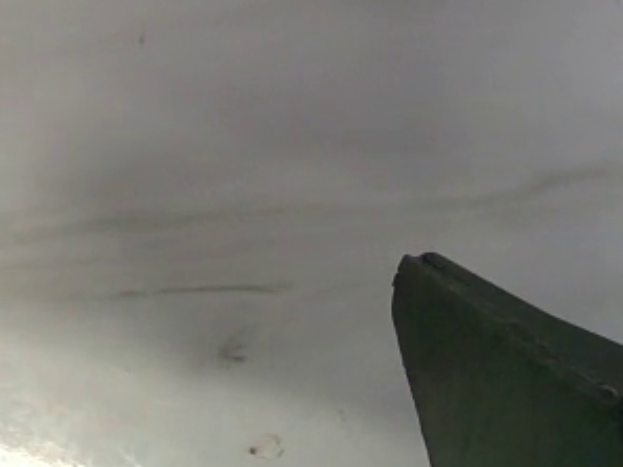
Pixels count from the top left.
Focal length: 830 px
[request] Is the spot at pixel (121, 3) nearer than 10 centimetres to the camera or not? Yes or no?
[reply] no
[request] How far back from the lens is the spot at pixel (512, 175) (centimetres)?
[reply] 19.6 centimetres
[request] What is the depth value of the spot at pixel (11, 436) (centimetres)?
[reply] 18.9 centimetres
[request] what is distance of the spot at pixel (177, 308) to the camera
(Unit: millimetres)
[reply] 191 millimetres
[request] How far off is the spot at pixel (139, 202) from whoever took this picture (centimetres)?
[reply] 18.8 centimetres
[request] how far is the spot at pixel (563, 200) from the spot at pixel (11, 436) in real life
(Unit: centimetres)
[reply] 13.8 centimetres
